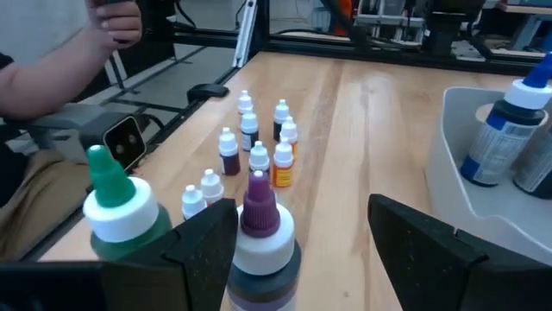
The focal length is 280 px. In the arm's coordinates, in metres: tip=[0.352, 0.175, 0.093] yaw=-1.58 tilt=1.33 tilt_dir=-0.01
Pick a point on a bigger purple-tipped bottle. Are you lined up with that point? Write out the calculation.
Bigger purple-tipped bottle: pixel (258, 233)
Where the gripper would land if it went straight down: (301, 248)
Gap right in the picture ≈ -0.018 m
Gap up in the picture ≈ -0.008 m, ignoring height (the point only appears above the landing spot because of the viewpoint)
Picture right, in the arm's axes = (cos(yaw), sin(yaw)) = (cos(-1.58), sin(-1.58)) = (-0.009, -1.000)
Picture up, in the arm's axes = (-sin(yaw), cos(yaw)) = (1.000, -0.009)
Move = gap right * picture right + gap up * picture up = -0.018 * (-0.009, -1.000) + (-0.008) * (1.000, -0.009) = (-0.008, 0.018) m
Target = tip + move = (0.352, 0.175) + (-0.008, 0.018) = (0.344, 0.193) m
Length of the move = sqrt((-0.008)^2 + 0.018^2) = 0.01970 m
Lined up (within 0.02 m)? 0.01970 < 0.02, so yes
